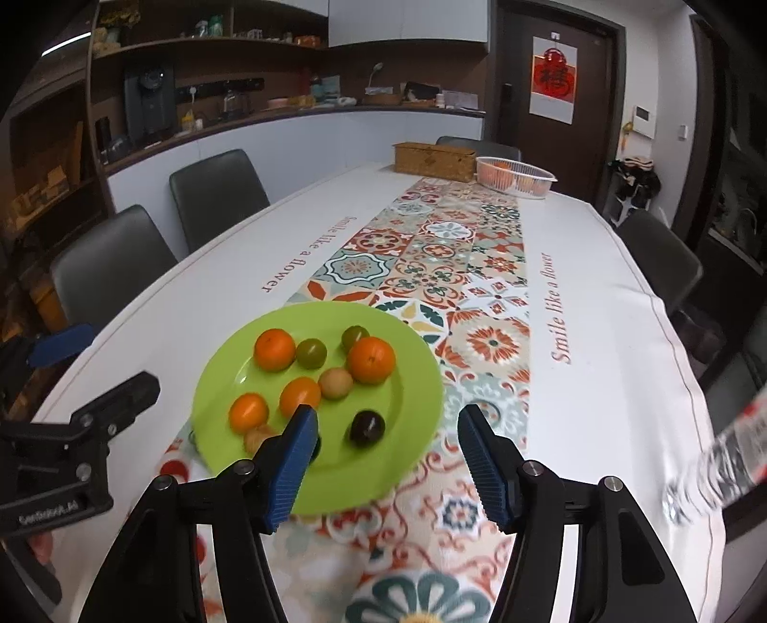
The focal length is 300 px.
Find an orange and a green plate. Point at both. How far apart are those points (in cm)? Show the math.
Orange: at (371, 360), depth: about 23.9 cm
Green plate: at (347, 477), depth: about 18.5 cm
Difference across the image: about 7.8 cm
Depth difference = 23.9 - 18.5 = 5.4 cm
Total distance = sqrt(difference across the image^2 + depth difference^2) = sqrt(7.8^2 + 5.4^2) = 9.5 cm
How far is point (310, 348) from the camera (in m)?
0.259
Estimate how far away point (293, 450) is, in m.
0.088
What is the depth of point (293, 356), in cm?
26.0
